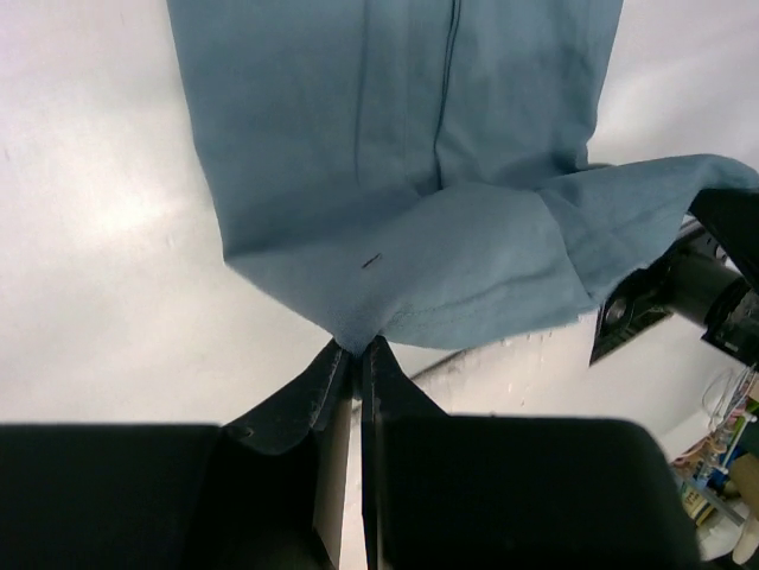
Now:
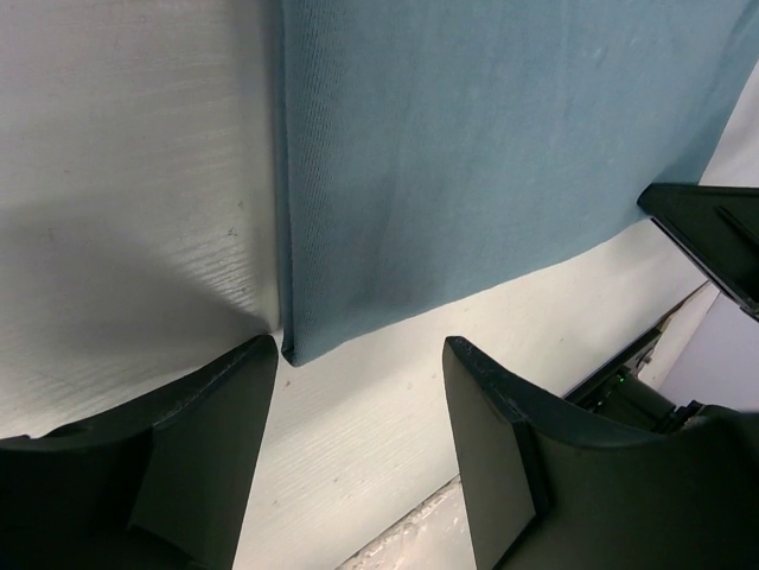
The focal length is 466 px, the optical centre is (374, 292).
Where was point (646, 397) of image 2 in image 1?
[711, 270]
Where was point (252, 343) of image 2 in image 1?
on the gripper
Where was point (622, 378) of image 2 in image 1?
[685, 256]
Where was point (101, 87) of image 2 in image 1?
out of view
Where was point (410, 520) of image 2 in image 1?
[454, 365]
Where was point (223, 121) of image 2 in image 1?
out of view
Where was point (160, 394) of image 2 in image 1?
on the gripper
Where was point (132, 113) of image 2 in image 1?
out of view
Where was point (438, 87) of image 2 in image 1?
out of view
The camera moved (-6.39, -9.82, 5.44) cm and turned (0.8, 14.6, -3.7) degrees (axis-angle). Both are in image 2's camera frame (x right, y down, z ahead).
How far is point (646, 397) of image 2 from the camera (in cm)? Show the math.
In image 1: (711, 270)
Lens distortion: small
Corrected for the turn = (711, 270) rotated by (-0.8, -14.6, 3.7) degrees = (556, 294)
Parallax in y = 294 − 397 = -103 px
Pixels from centre = 294 − 292 = 2 px
Depth = (focal length × move down − pixels from centre × move ahead) ÷ parallax = (466 × (-9.82) − 2 × 5.44) ÷ (-103) = (-4576.12 − 10.88) ÷ (-103) = -4587 ÷ (-103) = 44.5 cm
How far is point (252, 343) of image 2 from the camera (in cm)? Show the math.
In image 1: it moves with the camera, so can't triangulate
Depth by eye ≈ 13.5 cm
